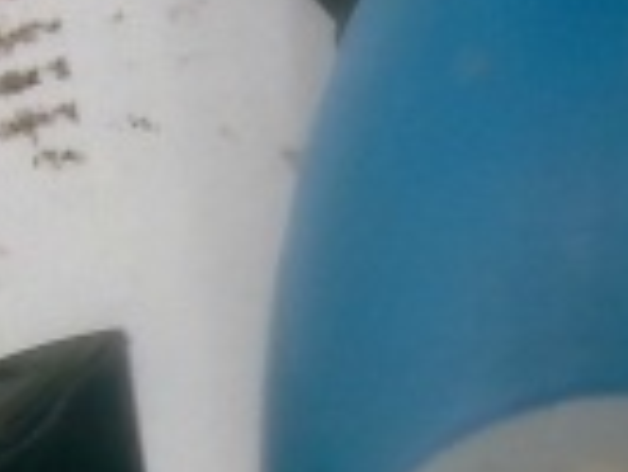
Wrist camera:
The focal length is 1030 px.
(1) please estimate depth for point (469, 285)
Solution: Depth: 7.4 centimetres.
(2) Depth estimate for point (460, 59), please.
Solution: It's about 8.0 centimetres away.
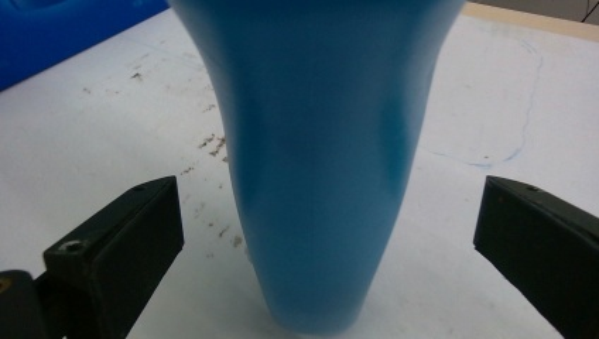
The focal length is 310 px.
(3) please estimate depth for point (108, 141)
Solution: Depth: 22.0 centimetres.
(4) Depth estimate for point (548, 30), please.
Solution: It's about 29.2 centimetres away.
